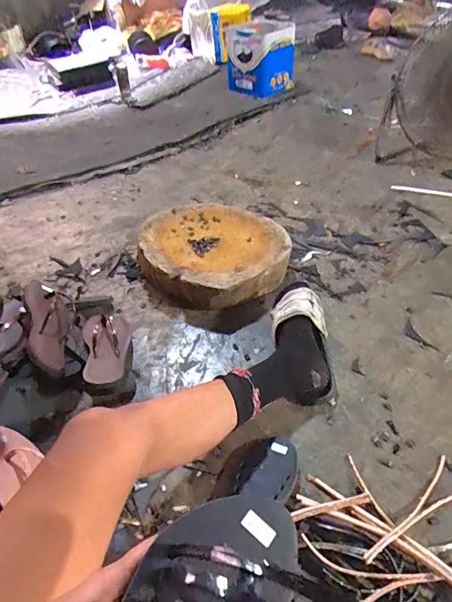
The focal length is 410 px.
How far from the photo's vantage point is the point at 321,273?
3.324 feet

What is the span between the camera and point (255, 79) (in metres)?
1.848

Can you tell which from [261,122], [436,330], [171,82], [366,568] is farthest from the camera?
[171,82]

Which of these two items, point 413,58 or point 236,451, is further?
point 413,58

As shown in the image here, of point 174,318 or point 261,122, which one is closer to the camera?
point 174,318

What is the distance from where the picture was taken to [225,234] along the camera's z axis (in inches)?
39.74

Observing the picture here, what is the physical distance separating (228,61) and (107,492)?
210.7 cm

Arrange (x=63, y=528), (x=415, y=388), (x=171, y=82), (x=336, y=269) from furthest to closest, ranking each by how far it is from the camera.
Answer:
(x=171, y=82) → (x=336, y=269) → (x=415, y=388) → (x=63, y=528)

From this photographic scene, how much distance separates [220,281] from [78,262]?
1.286ft

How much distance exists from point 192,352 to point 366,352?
13.54 inches

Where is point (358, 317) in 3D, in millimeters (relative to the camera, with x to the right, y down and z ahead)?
(286, 36, 885)

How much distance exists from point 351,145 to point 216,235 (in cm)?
78.6

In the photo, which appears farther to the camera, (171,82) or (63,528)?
(171,82)

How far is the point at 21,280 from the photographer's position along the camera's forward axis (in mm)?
974

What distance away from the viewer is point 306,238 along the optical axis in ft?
3.738

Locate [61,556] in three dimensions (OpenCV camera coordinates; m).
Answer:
(-0.164, 0.255, 0.407)

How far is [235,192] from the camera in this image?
4.442 ft

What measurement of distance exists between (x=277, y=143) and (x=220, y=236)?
2.523 ft

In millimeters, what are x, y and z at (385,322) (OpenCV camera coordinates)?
(341, 47, 873)

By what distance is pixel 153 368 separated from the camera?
78.5 cm

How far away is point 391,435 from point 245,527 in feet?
1.539

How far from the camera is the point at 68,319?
74.0cm

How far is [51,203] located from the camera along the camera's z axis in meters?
1.182
